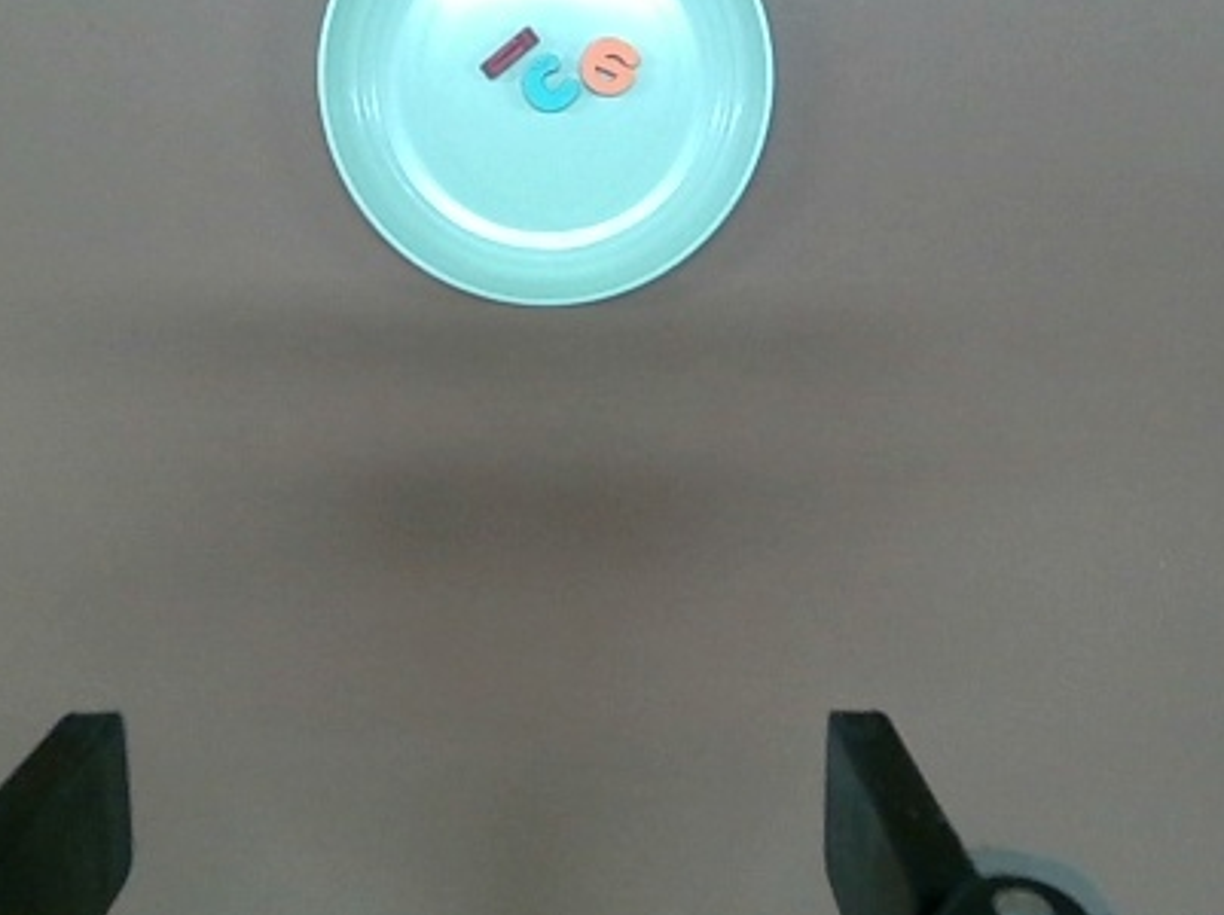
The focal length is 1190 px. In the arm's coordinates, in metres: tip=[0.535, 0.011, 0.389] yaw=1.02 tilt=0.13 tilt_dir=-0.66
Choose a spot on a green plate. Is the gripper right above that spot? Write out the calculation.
Green plate: at (523, 202)
Spot straight below the gripper: (545, 247)
Gap right in the image ≈ -0.009 m
Gap up in the image ≈ 0.020 m
Image right, in the arm's axes = (cos(yaw), sin(yaw)) = (cos(1.02), sin(1.02)) = (0.523, 0.852)
Image up, in the arm's axes = (-sin(yaw), cos(yaw)) = (-0.852, 0.523)
Move = gap right × image right + gap up × image up = -0.009 × (0.523, 0.852) + 0.020 × (-0.852, 0.523) = (-0.022, 0.003) m
New position = tip + move = (0.535, 0.011) + (-0.022, 0.003) = (0.513, 0.014) m
Distance to move = √((-0.022)² + 0.003²) = 0.022 m
Lined up (within 0.02 m)? 0.022 ≥ 0.02, so no
